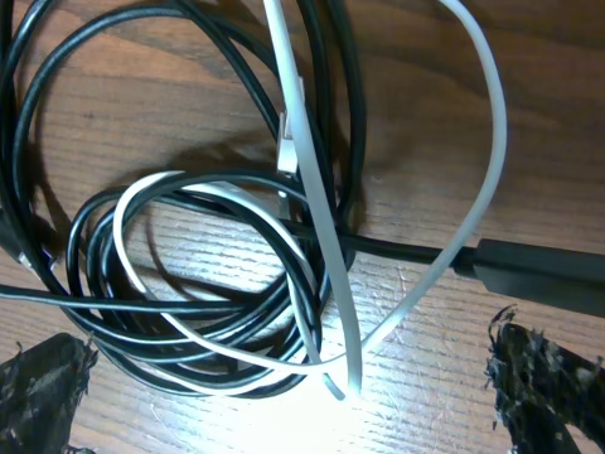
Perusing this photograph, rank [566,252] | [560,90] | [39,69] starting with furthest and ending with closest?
[39,69]
[560,90]
[566,252]

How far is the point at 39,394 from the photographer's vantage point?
8.0 cm

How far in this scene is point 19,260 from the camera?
170mm

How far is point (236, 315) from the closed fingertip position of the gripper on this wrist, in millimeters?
62

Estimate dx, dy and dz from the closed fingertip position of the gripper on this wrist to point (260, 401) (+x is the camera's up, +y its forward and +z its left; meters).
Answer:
(-0.037, 0.073, 0.011)

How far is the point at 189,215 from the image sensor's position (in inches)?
6.13

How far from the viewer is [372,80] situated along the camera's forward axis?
0.445 feet

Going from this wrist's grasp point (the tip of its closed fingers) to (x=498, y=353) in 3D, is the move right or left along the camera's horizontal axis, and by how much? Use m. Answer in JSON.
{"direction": "right", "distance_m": 0.048}

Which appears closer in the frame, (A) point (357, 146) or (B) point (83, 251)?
(A) point (357, 146)

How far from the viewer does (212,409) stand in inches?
6.78

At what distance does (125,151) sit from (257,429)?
0.126 metres

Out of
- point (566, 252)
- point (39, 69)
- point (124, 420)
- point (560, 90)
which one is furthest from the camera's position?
point (124, 420)

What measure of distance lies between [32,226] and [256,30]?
0.402 feet

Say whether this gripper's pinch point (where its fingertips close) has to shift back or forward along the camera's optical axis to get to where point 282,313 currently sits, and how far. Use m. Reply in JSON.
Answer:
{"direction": "forward", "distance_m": 0.061}

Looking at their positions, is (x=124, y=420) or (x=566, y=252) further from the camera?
(x=124, y=420)

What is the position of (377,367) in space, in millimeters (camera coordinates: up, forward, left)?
(-53, 156, -28)

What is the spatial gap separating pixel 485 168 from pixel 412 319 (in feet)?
0.190

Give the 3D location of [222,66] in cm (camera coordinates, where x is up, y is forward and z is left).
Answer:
(5.7, 14.2, 2.8)

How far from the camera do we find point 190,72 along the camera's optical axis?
145mm

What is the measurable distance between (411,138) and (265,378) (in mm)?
103

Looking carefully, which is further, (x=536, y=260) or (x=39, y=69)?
(x=39, y=69)

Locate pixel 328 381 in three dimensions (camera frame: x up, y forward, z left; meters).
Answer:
(-0.060, 0.159, -0.010)

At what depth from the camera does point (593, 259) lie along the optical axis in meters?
0.081

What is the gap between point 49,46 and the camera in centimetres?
15.1

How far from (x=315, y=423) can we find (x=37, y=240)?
138 millimetres

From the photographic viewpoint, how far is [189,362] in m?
0.158

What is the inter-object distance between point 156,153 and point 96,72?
0.126 feet
